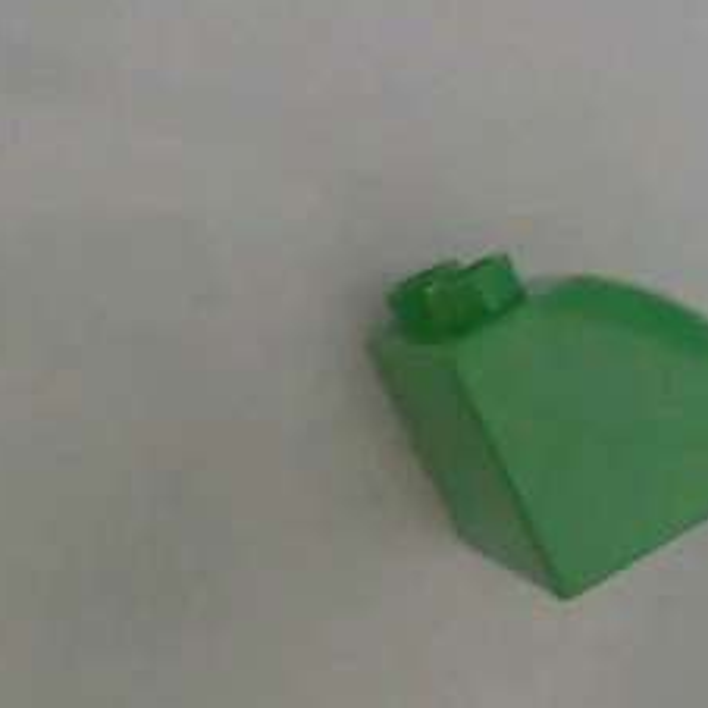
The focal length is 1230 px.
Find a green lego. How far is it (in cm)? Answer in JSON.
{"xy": [587, 421], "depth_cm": 12.1}
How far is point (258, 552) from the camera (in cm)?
14.9
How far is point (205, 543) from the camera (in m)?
0.15
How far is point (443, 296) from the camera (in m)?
0.13
